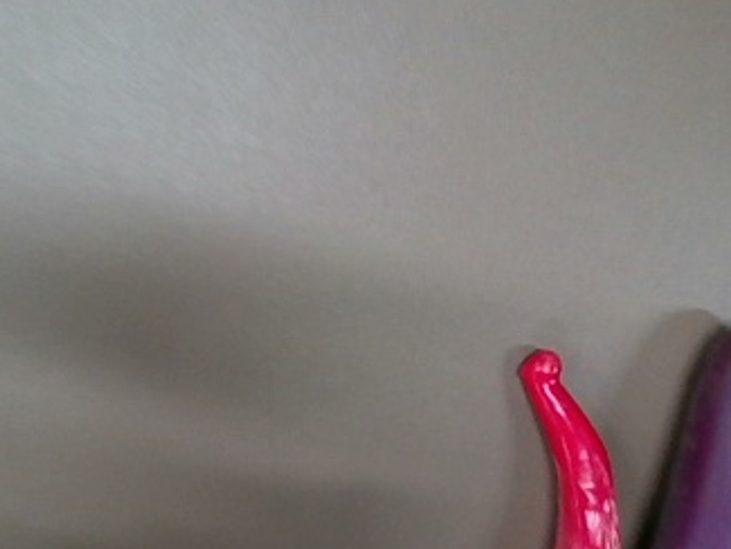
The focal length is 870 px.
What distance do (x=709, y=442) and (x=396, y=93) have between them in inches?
5.61

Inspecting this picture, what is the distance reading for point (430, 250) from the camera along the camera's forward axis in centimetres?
26.1

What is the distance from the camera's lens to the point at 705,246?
0.282m

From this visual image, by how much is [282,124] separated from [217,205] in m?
0.029

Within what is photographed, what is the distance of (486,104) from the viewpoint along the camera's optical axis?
25.9 centimetres

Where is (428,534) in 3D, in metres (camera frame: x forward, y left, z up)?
(0.272, -0.020, -0.083)

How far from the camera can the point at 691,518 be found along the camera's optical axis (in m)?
0.268

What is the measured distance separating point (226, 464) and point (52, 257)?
3.04 inches

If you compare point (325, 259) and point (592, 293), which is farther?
point (592, 293)

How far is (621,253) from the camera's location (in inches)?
10.84

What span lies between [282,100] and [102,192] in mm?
55

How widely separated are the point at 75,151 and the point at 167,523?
0.109 metres

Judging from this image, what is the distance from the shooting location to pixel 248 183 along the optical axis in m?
0.246

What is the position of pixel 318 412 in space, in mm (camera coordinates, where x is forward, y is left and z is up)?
(259, 14, -42)

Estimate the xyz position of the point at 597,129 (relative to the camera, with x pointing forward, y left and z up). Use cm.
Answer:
(26.8, -7.0, 4.3)

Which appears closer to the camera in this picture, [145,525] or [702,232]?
[145,525]

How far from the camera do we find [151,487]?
250 mm

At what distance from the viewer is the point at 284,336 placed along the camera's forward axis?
0.254 meters

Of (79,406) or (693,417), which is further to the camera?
(693,417)

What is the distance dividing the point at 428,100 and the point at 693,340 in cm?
11.8

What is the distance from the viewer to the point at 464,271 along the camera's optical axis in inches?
10.39
